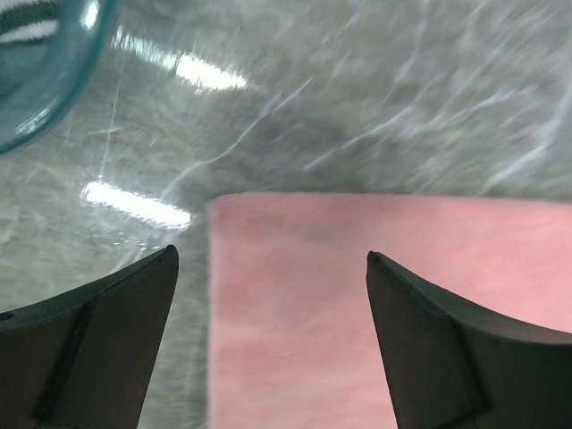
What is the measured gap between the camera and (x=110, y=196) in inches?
8.71

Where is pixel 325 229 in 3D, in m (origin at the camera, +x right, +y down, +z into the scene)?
(0.029, 0.009, 0.248)

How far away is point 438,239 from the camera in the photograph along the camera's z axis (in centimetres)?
26.1

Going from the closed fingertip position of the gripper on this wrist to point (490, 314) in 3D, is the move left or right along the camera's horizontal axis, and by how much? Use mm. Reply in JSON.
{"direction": "right", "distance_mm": 56}

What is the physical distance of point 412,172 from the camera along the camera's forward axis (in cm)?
24.5

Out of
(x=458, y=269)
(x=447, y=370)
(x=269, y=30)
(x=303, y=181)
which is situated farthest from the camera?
(x=458, y=269)

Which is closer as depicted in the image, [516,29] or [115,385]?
[115,385]

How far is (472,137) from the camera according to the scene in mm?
244

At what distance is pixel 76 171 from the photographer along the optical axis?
8.42 inches

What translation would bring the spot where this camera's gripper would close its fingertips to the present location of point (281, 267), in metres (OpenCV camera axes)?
(0.004, 0.019, 0.103)

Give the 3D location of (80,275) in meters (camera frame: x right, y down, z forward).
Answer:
(-0.137, 0.040, 0.234)

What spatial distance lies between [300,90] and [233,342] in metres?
0.187

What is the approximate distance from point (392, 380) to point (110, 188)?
0.194 meters

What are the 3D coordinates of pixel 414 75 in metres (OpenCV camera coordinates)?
(0.084, -0.092, 0.225)

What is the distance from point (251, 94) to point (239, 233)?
9.1 cm

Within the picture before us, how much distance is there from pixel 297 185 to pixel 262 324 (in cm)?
10.9

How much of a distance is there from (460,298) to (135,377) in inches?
3.98

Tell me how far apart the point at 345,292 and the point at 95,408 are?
19.7cm

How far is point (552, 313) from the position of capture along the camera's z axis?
294 millimetres

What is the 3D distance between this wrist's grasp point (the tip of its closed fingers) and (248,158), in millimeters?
96

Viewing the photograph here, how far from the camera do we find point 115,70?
20.1 cm

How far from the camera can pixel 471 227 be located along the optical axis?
0.262 meters

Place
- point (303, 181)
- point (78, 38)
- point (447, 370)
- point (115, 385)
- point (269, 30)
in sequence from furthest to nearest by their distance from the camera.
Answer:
point (303, 181) → point (269, 30) → point (78, 38) → point (115, 385) → point (447, 370)

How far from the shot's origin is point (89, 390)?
8.5 centimetres

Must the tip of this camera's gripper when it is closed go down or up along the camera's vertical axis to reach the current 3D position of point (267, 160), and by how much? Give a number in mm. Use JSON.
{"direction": "up", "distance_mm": 54}

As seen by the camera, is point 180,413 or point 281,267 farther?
point 180,413
